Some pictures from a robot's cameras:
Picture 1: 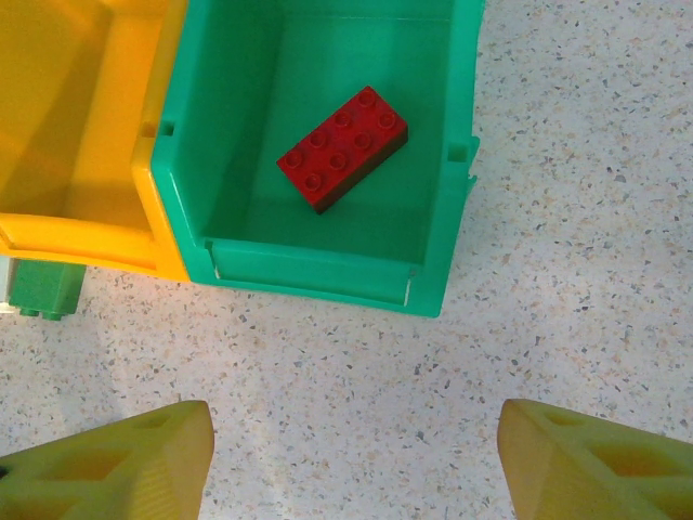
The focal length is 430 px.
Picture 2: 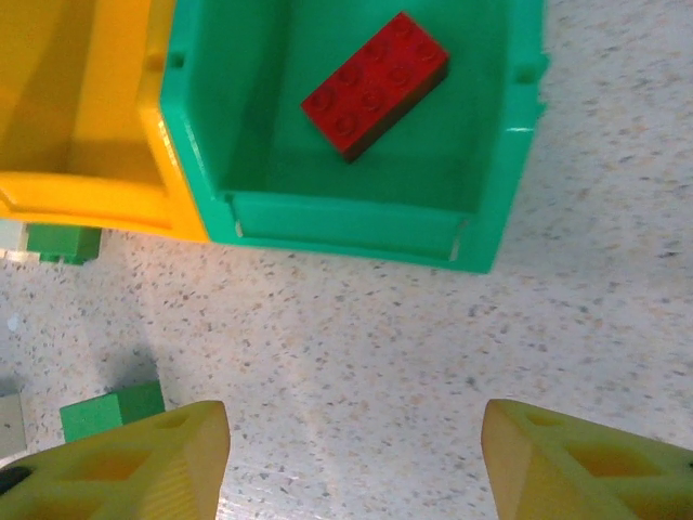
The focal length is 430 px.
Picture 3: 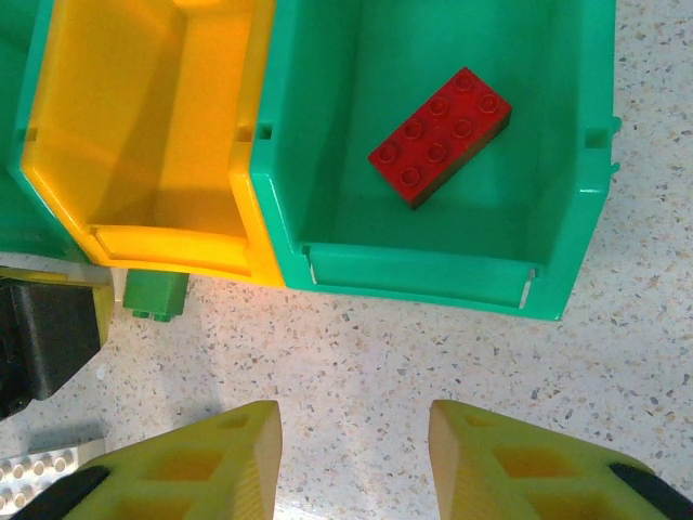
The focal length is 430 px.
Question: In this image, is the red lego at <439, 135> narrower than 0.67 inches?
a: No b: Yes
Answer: a

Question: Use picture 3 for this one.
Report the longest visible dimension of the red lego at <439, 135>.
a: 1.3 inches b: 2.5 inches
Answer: b

